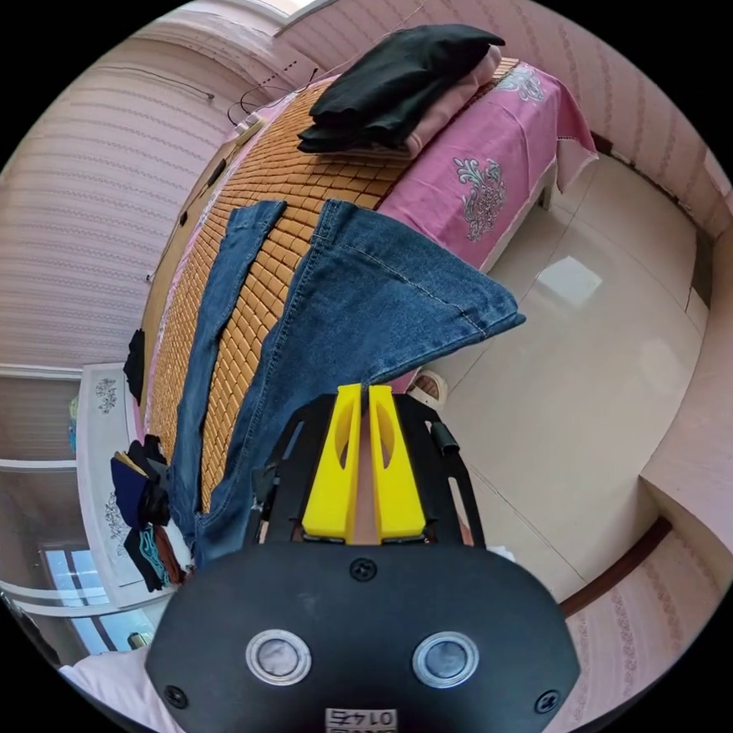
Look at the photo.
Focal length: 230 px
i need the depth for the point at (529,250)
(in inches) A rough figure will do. approx. 26 inches
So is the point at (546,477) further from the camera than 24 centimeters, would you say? yes
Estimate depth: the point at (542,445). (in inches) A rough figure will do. approx. 24 inches
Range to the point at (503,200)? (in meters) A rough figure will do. approx. 0.33 meters
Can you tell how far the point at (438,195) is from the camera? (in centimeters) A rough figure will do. approx. 27 centimeters
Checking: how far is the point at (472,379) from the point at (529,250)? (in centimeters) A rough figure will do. approx. 52 centimeters
